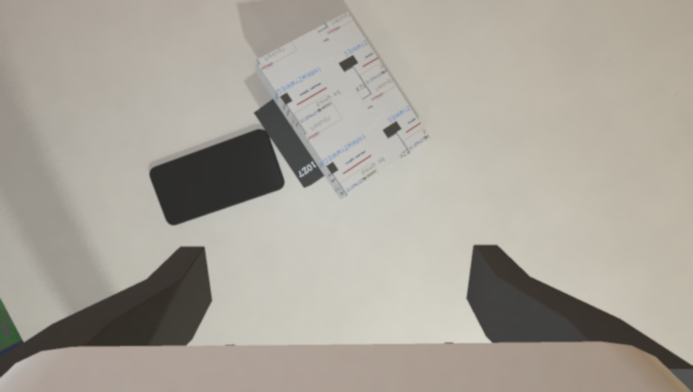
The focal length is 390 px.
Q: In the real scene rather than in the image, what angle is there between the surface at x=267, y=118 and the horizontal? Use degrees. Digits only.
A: 0
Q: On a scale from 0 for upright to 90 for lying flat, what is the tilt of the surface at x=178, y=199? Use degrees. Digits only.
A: 90
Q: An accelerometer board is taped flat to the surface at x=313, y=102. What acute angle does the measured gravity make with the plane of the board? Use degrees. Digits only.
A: 67
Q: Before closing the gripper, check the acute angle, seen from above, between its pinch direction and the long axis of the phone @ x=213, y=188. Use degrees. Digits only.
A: 19
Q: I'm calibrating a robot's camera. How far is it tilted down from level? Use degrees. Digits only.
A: 82
